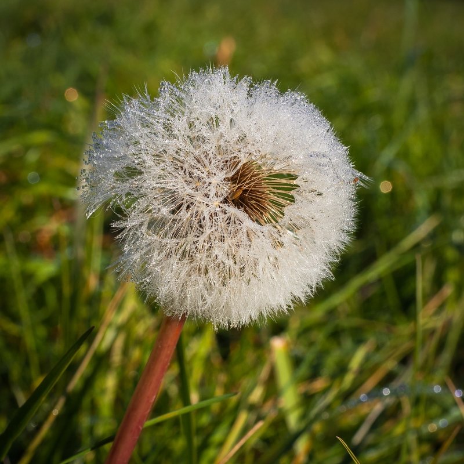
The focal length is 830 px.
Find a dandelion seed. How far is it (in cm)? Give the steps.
Position in the image: (223, 195)
Edges: (95, 135), (339, 251)
Size in the image = √((339 - 95)² + (251 - 135)²) = 270 px
True size ≈ 4.4 cm
Distance from the camera = focal length · true size / size in the image = 830 · 4.4 / 270 = 13.5 cm
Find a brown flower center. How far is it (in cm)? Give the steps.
Position in the image: (260, 191)
Edges: (226, 177), (293, 202)
Size in the image = √((293 - 226)² + (202 - 177)²) = 72 px
True size ≈ 1.2 cm
Distance from the camera = focal length · true size / size in the image = 830 · 1.2 / 72 = 13.8 cm
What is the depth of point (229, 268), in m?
0.132
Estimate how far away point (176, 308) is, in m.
0.127
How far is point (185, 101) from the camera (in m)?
0.138
